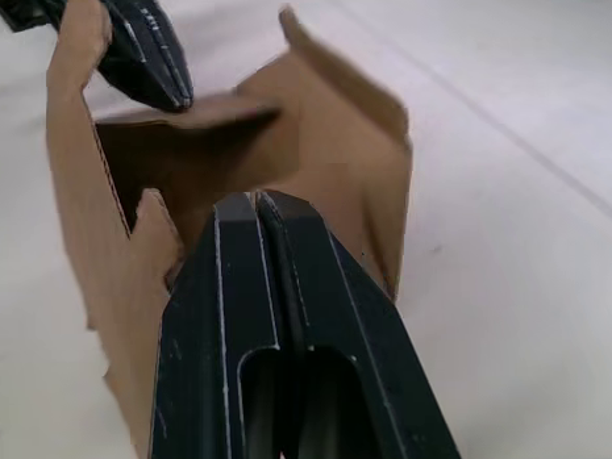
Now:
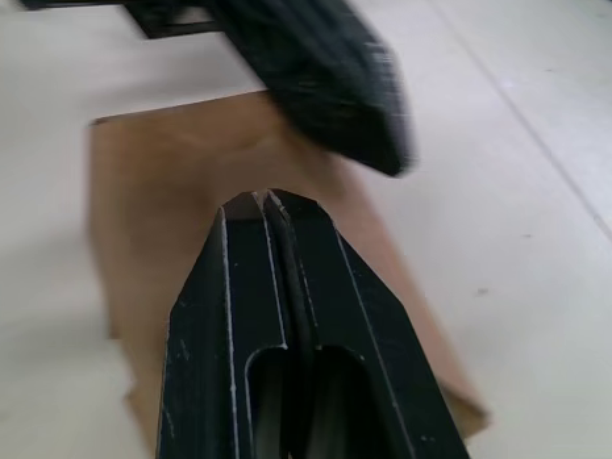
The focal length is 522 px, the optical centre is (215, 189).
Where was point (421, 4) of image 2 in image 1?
[346, 22]
